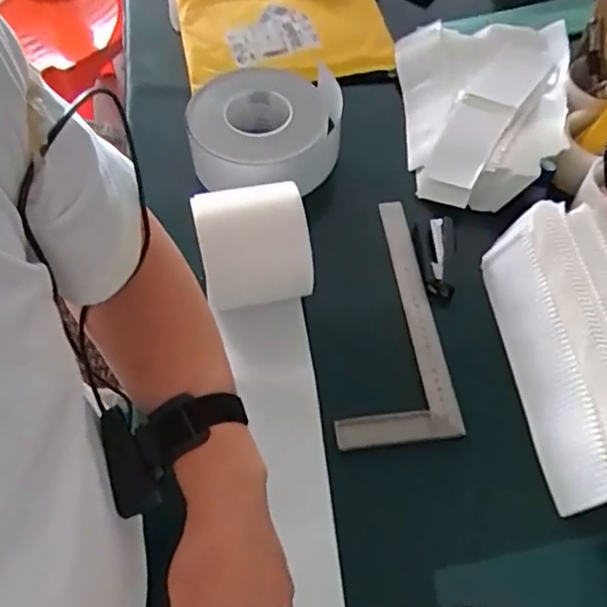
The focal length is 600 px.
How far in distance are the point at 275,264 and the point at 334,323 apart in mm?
113

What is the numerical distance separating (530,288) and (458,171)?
0.584ft

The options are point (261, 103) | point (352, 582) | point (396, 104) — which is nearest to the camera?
point (352, 582)

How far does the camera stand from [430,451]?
1.900 ft

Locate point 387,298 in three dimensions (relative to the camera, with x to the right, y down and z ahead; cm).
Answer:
(9.4, -0.5, 67.5)

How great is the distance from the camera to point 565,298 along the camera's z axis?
606mm

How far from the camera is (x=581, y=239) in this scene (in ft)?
2.094

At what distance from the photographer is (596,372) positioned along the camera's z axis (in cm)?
56.1

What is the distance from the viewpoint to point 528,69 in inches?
31.89

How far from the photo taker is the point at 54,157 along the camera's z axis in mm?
297

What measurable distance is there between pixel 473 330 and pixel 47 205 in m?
0.513

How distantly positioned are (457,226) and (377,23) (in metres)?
0.408

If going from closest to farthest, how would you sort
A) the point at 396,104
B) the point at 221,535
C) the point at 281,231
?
the point at 221,535 < the point at 281,231 < the point at 396,104

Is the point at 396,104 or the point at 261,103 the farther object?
the point at 396,104

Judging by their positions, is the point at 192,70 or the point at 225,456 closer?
the point at 225,456

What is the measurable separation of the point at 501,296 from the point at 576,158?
184 mm

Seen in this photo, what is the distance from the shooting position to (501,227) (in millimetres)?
709

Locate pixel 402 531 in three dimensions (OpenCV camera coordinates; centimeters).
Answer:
(8.9, 20.6, 54.2)

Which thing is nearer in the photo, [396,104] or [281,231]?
[281,231]

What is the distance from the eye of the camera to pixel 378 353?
25.24 inches

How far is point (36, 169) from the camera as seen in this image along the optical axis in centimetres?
29.0

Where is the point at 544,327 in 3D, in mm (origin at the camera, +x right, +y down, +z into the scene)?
(243, 24, 605)

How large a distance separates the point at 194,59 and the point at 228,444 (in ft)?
2.203
